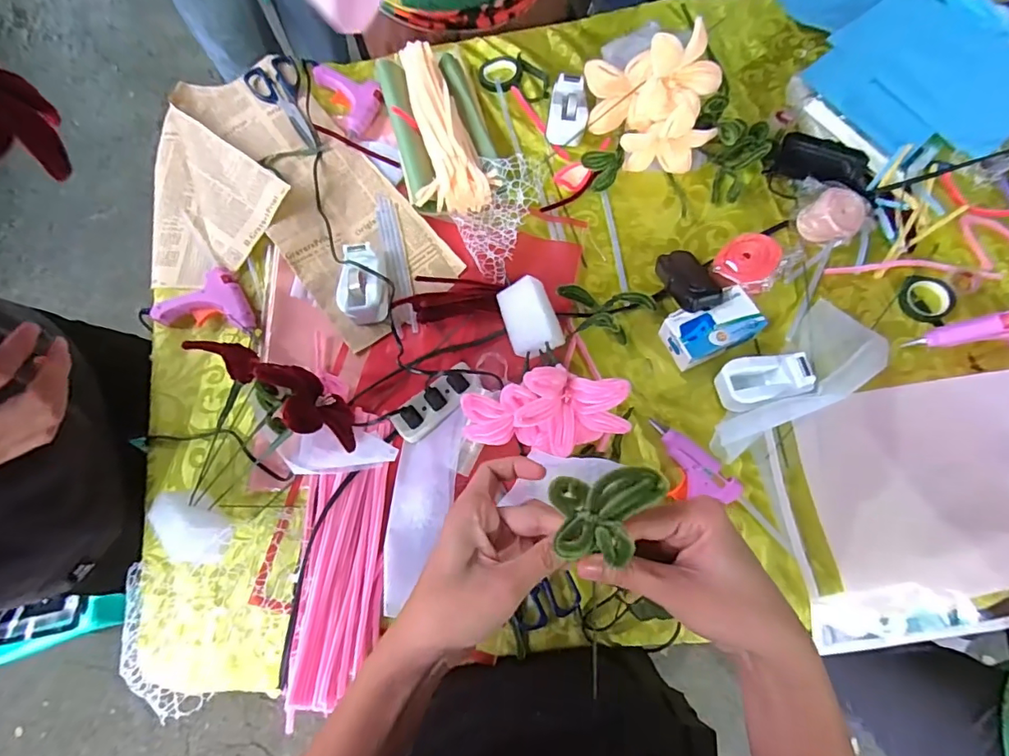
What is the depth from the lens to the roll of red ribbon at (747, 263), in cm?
63.9
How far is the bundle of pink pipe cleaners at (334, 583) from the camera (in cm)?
55.2
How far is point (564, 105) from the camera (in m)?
0.722
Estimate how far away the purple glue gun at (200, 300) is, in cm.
65.6
